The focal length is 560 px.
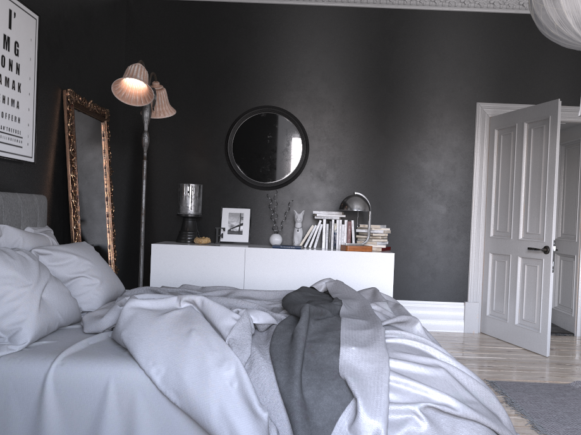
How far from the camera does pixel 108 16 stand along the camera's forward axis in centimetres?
564

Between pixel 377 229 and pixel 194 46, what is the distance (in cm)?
282

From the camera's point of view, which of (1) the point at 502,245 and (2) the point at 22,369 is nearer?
(2) the point at 22,369

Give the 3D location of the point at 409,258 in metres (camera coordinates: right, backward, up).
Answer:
(1.31, -6.15, -0.45)

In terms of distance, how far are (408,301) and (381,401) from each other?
4.12m

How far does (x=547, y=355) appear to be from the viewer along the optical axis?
5102 mm

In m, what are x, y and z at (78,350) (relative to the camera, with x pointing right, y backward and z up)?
(-0.95, -2.51, -0.59)

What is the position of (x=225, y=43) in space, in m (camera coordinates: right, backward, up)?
(-0.71, -6.17, 1.90)

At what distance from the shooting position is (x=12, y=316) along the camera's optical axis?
253cm

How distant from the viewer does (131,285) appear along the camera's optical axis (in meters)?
6.20

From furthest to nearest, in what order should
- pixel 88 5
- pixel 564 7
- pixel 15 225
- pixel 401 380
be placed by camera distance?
pixel 88 5, pixel 15 225, pixel 564 7, pixel 401 380

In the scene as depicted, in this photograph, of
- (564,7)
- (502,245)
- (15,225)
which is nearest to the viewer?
(564,7)

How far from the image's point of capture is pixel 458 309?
6124mm

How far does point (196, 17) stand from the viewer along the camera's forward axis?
6178 mm

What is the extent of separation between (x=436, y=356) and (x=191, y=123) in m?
4.37

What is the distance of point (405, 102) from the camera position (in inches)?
242

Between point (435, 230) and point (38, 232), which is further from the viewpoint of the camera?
point (435, 230)

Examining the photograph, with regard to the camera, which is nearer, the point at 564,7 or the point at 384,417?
the point at 384,417

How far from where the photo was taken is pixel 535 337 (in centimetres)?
526

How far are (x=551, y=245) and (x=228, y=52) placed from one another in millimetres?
3857

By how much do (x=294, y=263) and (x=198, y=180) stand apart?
1517 mm

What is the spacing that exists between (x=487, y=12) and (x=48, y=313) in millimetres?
5481

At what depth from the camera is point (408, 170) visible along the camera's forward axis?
6147mm
